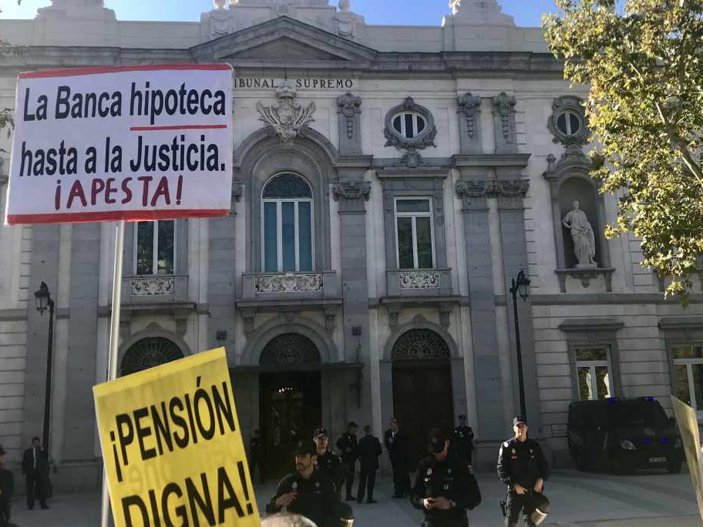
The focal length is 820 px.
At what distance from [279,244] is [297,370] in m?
3.78

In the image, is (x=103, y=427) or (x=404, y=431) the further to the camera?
(x=404, y=431)

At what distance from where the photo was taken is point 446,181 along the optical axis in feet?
79.6

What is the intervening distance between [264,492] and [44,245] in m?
9.16

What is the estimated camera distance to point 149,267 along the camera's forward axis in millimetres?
23093

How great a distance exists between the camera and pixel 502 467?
33.2 ft

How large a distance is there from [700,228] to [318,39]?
43.1 ft

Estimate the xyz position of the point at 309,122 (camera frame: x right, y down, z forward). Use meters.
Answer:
(-1.24, -4.16, 24.00)

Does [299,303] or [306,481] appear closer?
[306,481]

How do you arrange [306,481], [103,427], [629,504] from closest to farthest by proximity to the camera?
[103,427], [306,481], [629,504]

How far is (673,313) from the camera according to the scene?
24406mm

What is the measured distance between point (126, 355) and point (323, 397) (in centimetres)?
547

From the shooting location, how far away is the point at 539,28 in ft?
83.8

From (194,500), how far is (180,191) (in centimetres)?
228

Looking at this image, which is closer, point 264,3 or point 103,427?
point 103,427

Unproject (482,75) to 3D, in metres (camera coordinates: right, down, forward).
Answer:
(4.03, -5.82, 24.80)

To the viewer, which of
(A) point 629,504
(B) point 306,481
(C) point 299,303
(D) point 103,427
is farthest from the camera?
(C) point 299,303

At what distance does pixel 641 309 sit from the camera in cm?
2425

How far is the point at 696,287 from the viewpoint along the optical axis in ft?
80.9

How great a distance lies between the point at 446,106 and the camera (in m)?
24.7

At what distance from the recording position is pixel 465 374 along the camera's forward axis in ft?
76.3

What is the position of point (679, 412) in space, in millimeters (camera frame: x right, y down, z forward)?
(1210, 549, 3007)

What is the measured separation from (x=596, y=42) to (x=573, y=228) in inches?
359
